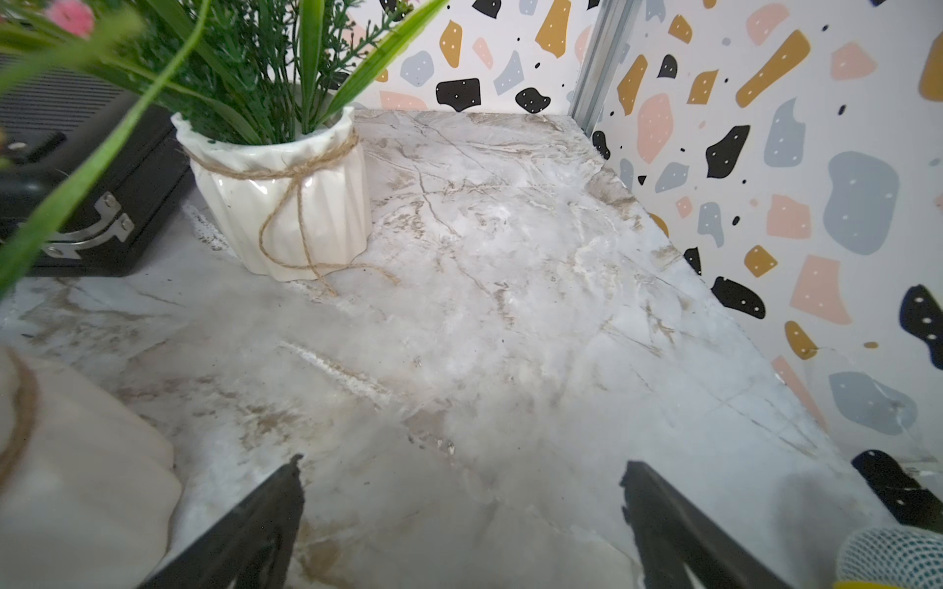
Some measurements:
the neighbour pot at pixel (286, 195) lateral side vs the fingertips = Left
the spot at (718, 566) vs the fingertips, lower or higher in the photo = Lower
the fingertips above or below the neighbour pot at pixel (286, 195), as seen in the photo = Below
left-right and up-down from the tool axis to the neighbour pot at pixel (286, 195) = 92 millimeters left, 54 millimeters up
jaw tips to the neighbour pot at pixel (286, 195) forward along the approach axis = 107 millimeters
